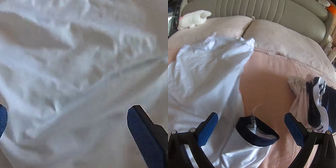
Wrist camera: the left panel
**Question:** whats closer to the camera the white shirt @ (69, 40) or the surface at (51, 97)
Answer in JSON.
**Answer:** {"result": "surface at (51, 97)"}

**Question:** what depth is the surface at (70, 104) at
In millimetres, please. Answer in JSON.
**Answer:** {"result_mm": 180}

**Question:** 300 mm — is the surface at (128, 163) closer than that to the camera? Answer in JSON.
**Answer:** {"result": true}

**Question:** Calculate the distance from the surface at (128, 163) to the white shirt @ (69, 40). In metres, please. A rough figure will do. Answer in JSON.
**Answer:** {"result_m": 0.16}

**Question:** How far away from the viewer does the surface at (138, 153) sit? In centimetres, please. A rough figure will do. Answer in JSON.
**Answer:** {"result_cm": 17}

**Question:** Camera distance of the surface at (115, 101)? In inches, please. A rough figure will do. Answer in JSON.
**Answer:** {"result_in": 7}

